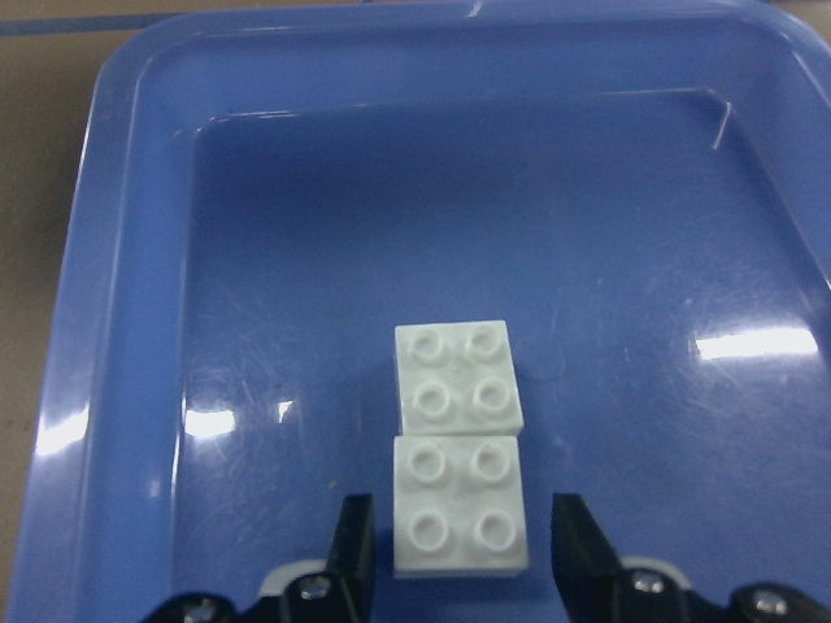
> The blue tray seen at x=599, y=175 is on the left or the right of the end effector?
Right.
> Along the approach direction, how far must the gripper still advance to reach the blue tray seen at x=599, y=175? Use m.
0.078 metres more.
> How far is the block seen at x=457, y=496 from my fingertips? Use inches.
About 0.7 inches.
